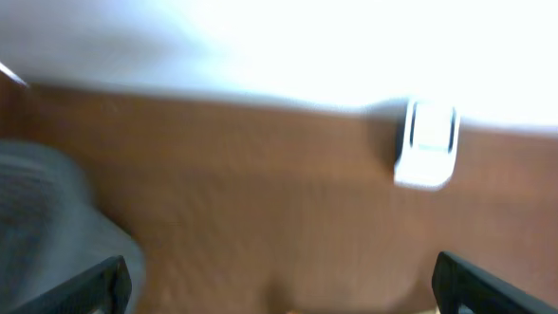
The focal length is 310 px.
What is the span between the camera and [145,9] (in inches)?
17.57

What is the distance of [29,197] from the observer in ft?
1.14

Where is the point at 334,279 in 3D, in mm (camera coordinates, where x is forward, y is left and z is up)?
(490, -89, -197)

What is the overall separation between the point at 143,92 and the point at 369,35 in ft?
1.47

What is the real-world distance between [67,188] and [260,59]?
35.4cm

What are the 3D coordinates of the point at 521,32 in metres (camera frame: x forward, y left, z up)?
(0.409, -0.327, 0.168)

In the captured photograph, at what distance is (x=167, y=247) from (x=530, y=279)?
0.60 m

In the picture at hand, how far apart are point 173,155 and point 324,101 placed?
30.6cm

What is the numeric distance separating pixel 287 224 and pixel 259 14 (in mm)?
329

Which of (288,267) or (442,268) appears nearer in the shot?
(442,268)

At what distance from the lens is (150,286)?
483 mm

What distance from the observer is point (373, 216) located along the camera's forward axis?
531 millimetres

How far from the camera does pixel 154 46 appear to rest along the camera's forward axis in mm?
514

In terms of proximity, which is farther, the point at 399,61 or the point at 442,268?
the point at 399,61

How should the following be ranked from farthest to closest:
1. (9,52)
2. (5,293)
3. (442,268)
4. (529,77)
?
(9,52) → (529,77) → (5,293) → (442,268)

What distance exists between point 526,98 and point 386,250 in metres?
0.37

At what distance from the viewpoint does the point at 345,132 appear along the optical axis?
597mm

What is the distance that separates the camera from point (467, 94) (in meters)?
0.54

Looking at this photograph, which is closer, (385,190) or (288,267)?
(288,267)

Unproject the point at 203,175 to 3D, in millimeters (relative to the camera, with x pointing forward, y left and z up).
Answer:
(558, 136, -34)

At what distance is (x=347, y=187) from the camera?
55.2 centimetres

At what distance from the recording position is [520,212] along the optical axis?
21.06 inches

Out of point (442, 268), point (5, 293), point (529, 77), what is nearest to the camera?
point (442, 268)
